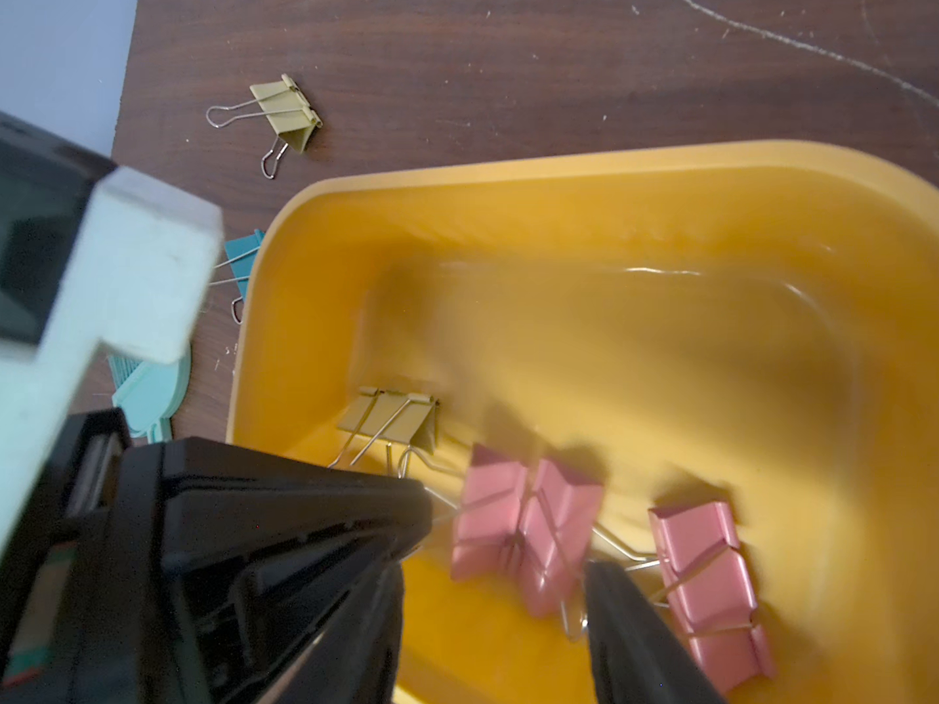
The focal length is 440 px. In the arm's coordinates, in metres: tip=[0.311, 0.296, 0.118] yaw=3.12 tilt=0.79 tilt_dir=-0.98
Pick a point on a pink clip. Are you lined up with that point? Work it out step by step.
Pink clip: at (562, 508)
Where the gripper would land if lowered vertically: (589, 514)
Gap right in the picture ≈ -0.009 m
Gap up in the picture ≈ 0.002 m
Picture right, in the arm's axes = (cos(yaw), sin(yaw)) = (cos(3.12), sin(3.12)) = (-1.000, 0.022)
Picture up, in the arm's axes = (-sin(yaw), cos(yaw)) = (-0.022, -1.000)
Move = gap right × picture right + gap up × picture up = -0.009 × (-1.000, 0.022) + 0.002 × (-0.022, -1.000) = (0.009, -0.002) m
Goal = tip + move = (0.311, 0.296) + (0.009, -0.002) = (0.320, 0.294) m
Length of the move = √(0.009² + (-0.002)²) = 0.009 m
Lined up (within 0.02 m)? 0.009 < 0.02, so yes
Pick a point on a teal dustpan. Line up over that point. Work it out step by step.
Teal dustpan: at (155, 402)
Where the gripper would land if lowered vertically: (589, 514)
Gap right in the picture ≈ -0.363 m
Gap up in the picture ≈ 0.041 m
Picture right, in the arm's axes = (cos(yaw), sin(yaw)) = (cos(3.12), sin(3.12)) = (-1.000, 0.022)
Picture up, in the arm's axes = (-sin(yaw), cos(yaw)) = (-0.022, -1.000)
Move = gap right × picture right + gap up × picture up = -0.363 × (-1.000, 0.022) + 0.041 × (-0.022, -1.000) = (0.362, -0.049) m
Goal = tip + move = (0.311, 0.296) + (0.362, -0.049) = (0.673, 0.247) m
Length of the move = √(0.362² + (-0.049)²) = 0.365 m
Lined up already (within 0.02 m)? 0.365 ≥ 0.02, so no
